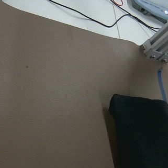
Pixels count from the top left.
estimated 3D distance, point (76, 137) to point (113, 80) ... 0.142 meters
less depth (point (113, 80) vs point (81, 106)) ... Point (81, 106)
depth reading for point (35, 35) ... 0.407 meters
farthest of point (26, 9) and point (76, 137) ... Point (26, 9)
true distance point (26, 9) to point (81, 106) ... 0.322 meters
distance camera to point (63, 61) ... 0.408 meters
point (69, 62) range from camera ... 0.414 meters
